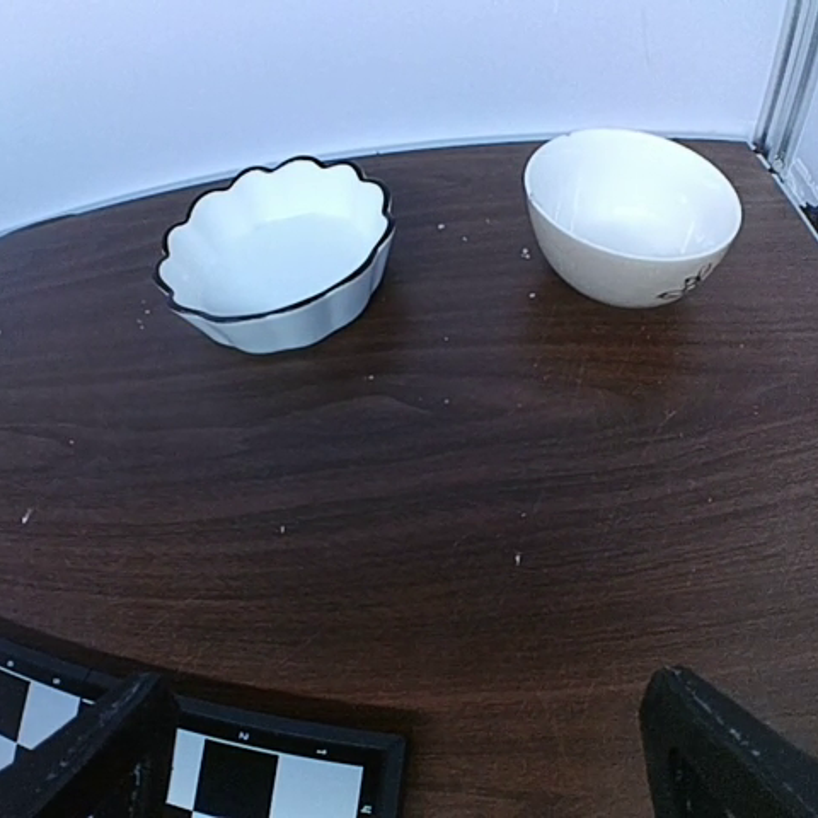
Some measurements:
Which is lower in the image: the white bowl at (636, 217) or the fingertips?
The fingertips.
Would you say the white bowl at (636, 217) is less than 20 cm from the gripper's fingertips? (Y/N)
N.
